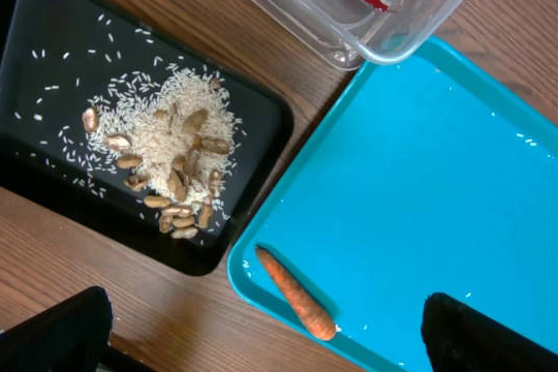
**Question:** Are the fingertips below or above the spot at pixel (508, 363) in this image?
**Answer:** Above.

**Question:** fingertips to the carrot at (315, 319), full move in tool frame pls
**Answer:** Right by 5.0 cm; down by 20.2 cm; forward by 17.9 cm.

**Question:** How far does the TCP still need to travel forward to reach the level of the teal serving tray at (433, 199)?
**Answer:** 21.5 cm.

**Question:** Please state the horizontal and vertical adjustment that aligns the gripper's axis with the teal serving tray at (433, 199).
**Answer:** Right by 16.1 cm; down by 8.1 cm.

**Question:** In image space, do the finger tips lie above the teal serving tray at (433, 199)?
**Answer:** No.

